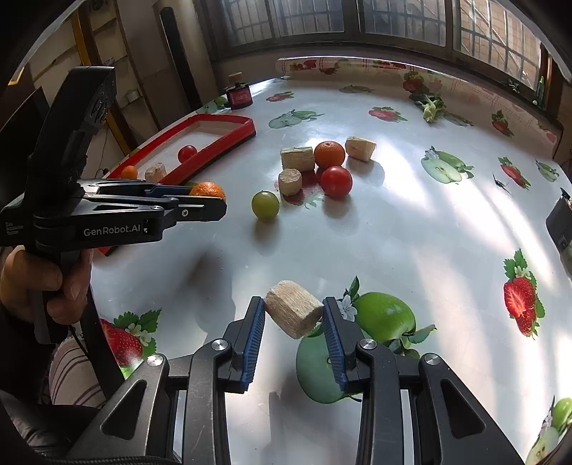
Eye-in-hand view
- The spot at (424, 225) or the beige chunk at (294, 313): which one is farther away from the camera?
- the spot at (424, 225)
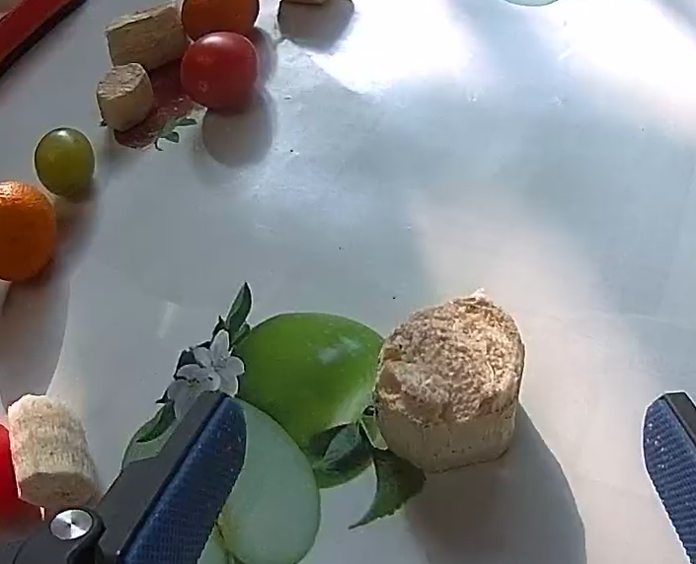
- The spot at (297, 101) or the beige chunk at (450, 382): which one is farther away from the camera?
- the spot at (297, 101)
